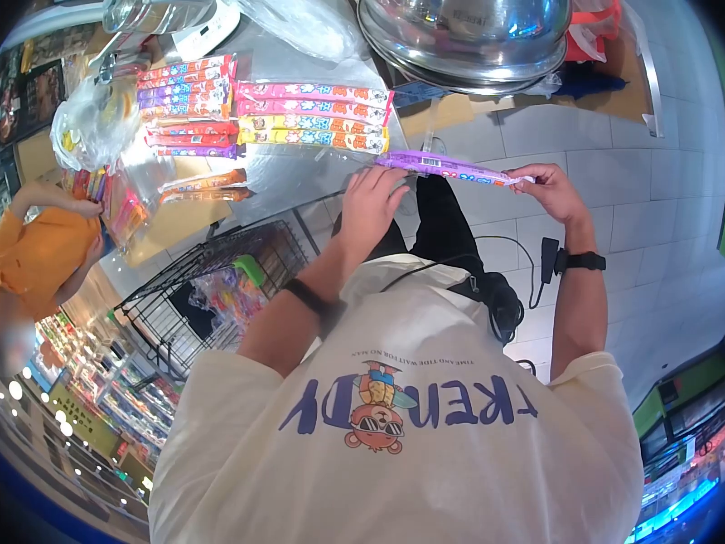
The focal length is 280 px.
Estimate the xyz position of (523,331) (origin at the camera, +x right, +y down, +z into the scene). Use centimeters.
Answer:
(122.3, 45.1, 183.7)

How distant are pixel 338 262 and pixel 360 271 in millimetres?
138

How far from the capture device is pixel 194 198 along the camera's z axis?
54.9 centimetres

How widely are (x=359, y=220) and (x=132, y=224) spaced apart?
76.9 cm

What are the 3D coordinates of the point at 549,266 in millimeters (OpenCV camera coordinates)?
(298, -10, 372)

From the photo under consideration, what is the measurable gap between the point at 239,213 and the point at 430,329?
47.6cm

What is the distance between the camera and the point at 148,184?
22.13 inches

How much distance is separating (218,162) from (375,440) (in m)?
0.58

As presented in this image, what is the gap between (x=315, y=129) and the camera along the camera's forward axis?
41.7cm

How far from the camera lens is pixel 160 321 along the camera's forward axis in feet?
3.23

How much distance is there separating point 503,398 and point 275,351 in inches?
10.08

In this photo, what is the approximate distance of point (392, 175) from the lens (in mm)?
399

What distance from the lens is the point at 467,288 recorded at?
0.46 meters

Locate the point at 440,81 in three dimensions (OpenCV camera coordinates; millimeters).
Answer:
(108, -262, 307)

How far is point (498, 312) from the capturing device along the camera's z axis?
45.8 cm

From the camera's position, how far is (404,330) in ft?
1.04

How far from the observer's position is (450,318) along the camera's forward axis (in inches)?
14.06

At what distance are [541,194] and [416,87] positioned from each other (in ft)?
0.96
